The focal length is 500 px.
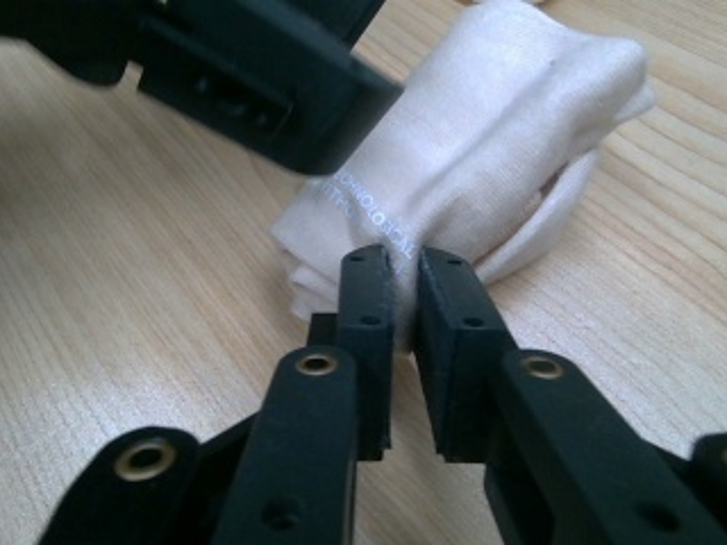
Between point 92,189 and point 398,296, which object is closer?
point 398,296

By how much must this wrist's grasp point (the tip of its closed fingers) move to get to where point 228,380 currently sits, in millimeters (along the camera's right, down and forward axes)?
(-40, 19, 4)

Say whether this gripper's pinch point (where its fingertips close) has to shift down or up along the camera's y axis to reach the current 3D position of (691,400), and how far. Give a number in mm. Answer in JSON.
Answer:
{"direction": "down", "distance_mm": 21}

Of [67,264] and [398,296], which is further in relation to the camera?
[67,264]

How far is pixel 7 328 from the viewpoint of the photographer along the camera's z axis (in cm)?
12.8

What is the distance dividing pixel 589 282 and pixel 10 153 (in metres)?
0.183

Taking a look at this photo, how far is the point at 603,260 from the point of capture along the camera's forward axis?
0.126m

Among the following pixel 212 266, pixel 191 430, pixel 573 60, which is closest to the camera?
pixel 573 60

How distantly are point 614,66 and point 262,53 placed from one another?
0.199ft

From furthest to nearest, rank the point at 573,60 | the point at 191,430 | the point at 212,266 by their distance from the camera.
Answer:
the point at 212,266
the point at 191,430
the point at 573,60

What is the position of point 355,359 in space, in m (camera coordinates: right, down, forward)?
(-0.001, 0.013, 0.072)

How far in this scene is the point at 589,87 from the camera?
87 millimetres

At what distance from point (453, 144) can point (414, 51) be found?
0.093 metres

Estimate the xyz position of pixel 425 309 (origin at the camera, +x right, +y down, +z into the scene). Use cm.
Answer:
(1.1, 0.6, 8.6)

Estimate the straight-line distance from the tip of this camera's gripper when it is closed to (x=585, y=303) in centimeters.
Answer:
4.6

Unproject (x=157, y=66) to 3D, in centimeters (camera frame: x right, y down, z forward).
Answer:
(-3.1, -3.1, 7.5)

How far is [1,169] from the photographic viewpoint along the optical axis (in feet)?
0.521

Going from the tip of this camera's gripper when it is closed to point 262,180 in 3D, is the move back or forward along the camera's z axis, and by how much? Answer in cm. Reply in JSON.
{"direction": "forward", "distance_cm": 3.5}

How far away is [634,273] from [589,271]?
0.036ft

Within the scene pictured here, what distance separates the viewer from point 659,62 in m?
0.162

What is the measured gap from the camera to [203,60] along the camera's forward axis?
0.243ft

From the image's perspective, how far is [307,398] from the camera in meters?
0.061

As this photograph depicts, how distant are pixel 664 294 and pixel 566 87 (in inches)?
2.44

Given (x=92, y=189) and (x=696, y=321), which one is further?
(x=92, y=189)

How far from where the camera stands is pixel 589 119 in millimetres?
89

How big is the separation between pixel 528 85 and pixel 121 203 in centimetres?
11.8

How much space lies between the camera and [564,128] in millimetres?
88
